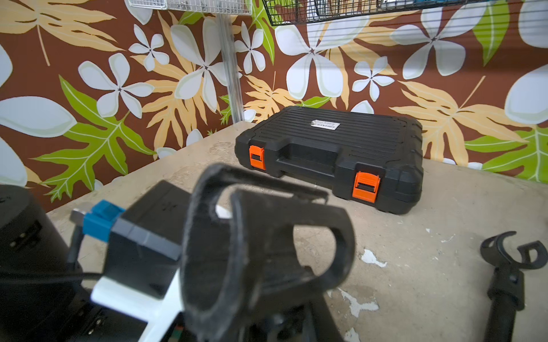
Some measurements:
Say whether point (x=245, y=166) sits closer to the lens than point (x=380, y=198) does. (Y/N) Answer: N
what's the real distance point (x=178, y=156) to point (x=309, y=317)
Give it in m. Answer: Roughly 0.581 m
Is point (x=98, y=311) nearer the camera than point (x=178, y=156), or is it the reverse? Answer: Point (x=98, y=311)
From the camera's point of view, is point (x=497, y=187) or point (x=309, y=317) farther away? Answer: Point (x=497, y=187)
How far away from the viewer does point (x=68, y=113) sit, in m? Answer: Roughly 0.417 m
